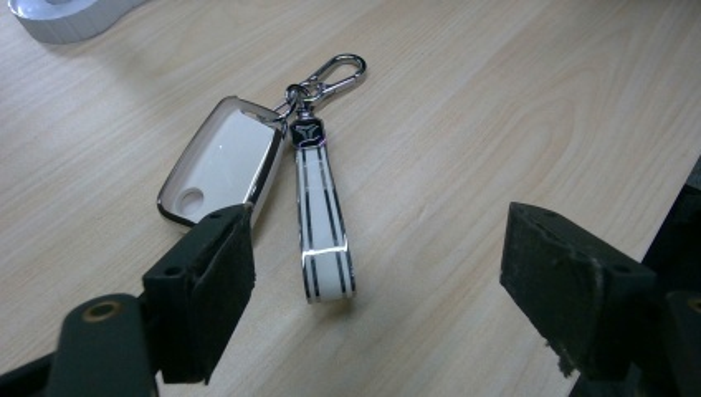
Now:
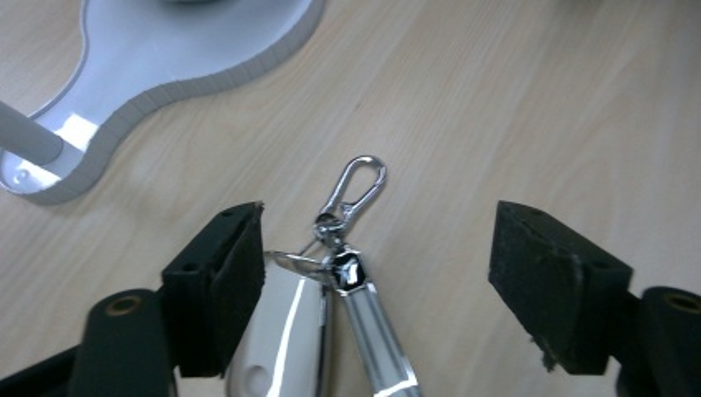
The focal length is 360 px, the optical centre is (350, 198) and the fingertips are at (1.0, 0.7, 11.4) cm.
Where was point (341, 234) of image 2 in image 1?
[311, 107]
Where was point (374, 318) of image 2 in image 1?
[319, 171]
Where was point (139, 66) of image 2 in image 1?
out of view
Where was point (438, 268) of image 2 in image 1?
[394, 153]
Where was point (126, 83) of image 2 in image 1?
out of view
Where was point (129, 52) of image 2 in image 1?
out of view
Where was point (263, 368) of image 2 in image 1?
[202, 193]
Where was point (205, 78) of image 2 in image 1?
out of view
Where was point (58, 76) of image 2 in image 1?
out of view
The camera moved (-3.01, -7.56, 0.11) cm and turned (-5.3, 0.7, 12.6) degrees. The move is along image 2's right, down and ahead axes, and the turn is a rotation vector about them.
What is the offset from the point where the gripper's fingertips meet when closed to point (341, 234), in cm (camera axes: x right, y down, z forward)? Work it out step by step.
Same point in image 1: (311, 107)
Lens distortion: small
Corrected for the turn = (311, 107) rotated by (5.3, -0.7, -12.6) degrees = (282, 82)
Disparity in y = 82 - 234 = -152 px
Pixels from centre = 82 - 198 = -116 px
Depth = (focal length × move down - pixels from centre × move ahead) / disparity = (360 × (-7.56) - (-116) × 0.11) / (-152) = (-2721.6 - (-12.76)) / (-152) = -2708.84 / (-152) = 17.8 cm
Right of the camera = (x - centre x) × depth / focal length = (341 - 350) × 17.8 / 360 = -0.4 cm
Down from the camera = (y - centre y) × depth / focal length = (234 - 198) × 17.8 / 360 = 1.8 cm
Offset = (right, down, depth) - fingertips = (-0.4, 1.8, 17.8) - (1.0, 0.7, 11.4) = (-1.4, 1.1, 6.4) cm
Between the fingers? no
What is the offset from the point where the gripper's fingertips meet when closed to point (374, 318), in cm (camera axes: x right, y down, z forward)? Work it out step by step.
Same point in image 1: (319, 171)
Lens distortion: small
Corrected for the turn = (319, 171) rotated by (5.3, -0.7, -12.6) degrees = (305, 145)
Disparity in y = 145 - 318 = -173 px
Pixels from centre = 145 - 198 = -53 px
Depth = (focal length × move down - pixels from centre × move ahead) / disparity = (360 × (-7.56) - (-53) × 0.11) / (-173) = (-2721.6 - (-5.83)) / (-173) = -2715.77 / (-173) = 15.7 cm
Right of the camera = (x - centre x) × depth / focal length = (374 - 350) × 15.7 / 360 = 1.0 cm
Down from the camera = (y - centre y) × depth / focal length = (318 - 198) × 15.7 / 360 = 5.2 cm
Offset = (right, down, depth) - fingertips = (1.0, 5.2, 15.7) - (1.0, 0.7, 11.4) = (0.0, 4.5, 4.3) cm
Between the fingers? no
